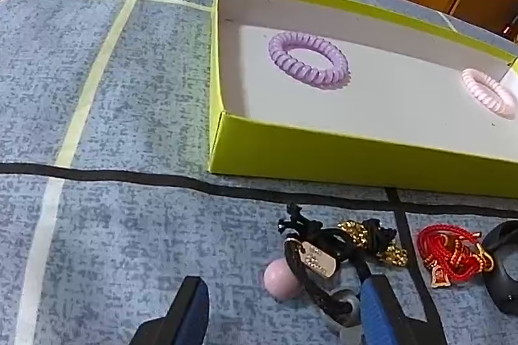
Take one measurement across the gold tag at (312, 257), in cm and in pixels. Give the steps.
Real span ≈ 1.6 cm
Edges: (299, 250), (335, 271)
Span in the image = sqrt((335 - 299)^2 + (271 - 250)^2) = 42 px
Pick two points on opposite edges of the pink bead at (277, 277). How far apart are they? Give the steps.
Real span ≈ 1.5 cm
Edges: (269, 264), (290, 298)
Span in the image = sqrt((290 - 269)^2 + (298 - 264)^2) = 40 px
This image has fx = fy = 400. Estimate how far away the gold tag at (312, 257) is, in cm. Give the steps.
Depth = focal length * real span / span in the image = 400 * 1.6 / 42 = 15.2 cm
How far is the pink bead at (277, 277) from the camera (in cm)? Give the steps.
Depth = focal length * real span / span in the image = 400 * 1.5 / 40 = 15.0 cm
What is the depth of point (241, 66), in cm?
23.0
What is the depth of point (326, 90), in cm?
23.7
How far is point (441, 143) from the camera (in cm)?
23.8
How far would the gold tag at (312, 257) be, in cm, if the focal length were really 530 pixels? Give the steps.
Depth = focal length * real span / span in the image = 530 * 1.6 / 42 = 20.2 cm
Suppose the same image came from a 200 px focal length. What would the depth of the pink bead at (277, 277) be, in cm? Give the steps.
Depth = focal length * real span / span in the image = 200 * 1.5 / 40 = 7.5 cm
